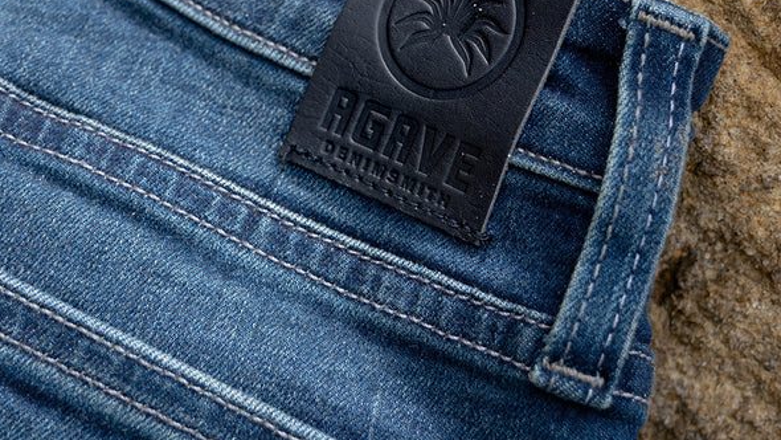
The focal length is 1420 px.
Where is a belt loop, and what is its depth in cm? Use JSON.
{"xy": [625, 210], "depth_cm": 19.8}
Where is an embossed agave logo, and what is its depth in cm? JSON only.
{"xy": [453, 24], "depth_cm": 20.8}
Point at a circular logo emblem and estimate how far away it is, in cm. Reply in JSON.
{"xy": [453, 23], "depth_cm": 20.8}
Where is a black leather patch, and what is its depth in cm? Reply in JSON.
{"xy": [437, 66], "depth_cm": 20.7}
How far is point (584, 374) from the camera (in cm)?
19.4
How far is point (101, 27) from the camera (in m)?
0.222
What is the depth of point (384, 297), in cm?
20.1
